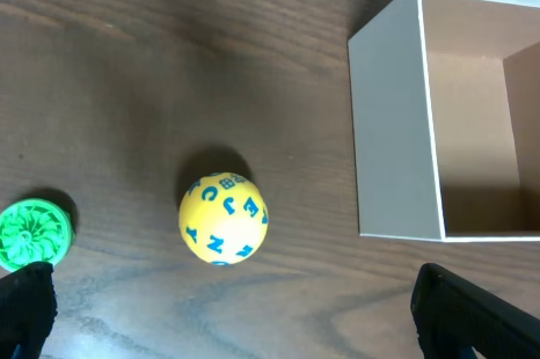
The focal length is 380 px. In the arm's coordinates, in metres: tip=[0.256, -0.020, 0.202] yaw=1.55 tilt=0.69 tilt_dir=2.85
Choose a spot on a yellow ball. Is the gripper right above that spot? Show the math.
Yellow ball: pixel (221, 207)
Going straight down, the gripper lands at: (168, 246)
Error right in the picture ~ 0.029 m
Error up in the picture ~ 0.028 m
Picture right, in the arm's axes = (cos(yaw), sin(yaw)) = (cos(1.55), sin(1.55)) = (0.021, 1.000)
Picture up, in the arm's axes = (-sin(yaw), cos(yaw)) = (-1.000, 0.021)
Move = error right * picture right + error up * picture up = 0.029 * (0.021, 1.000) + 0.028 * (-1.000, 0.021) = (-0.027, 0.030) m
Target = tip + move = (0.256, -0.020) + (-0.027, 0.030) = (0.229, 0.010) m
Distance to move = sqrt((-0.027)**2 + 0.030**2) = 0.040 m
Lined up (within 0.02 m)? 0.040 >= 0.02, so no
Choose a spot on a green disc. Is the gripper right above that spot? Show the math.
Green disc: pixel (31, 236)
Going straight down, the gripper lands at: (168, 246)
Error right in the picture ~ -0.095 m
Error up in the picture ~ 0.007 m
Picture right, in the arm's axes = (cos(yaw), sin(yaw)) = (cos(1.55), sin(1.55)) = (0.021, 1.000)
Picture up, in the arm's axes = (-sin(yaw), cos(yaw)) = (-1.000, 0.021)
Move = error right * picture right + error up * picture up = -0.095 * (0.021, 1.000) + 0.007 * (-1.000, 0.021) = (-0.009, -0.095) m
Target = tip + move = (0.256, -0.020) + (-0.009, -0.095) = (0.247, -0.115) m
Distance to move = sqrt((-0.009)**2 + (-0.095)**2) = 0.095 m
Lined up (within 0.02 m)? 0.095 >= 0.02, so no
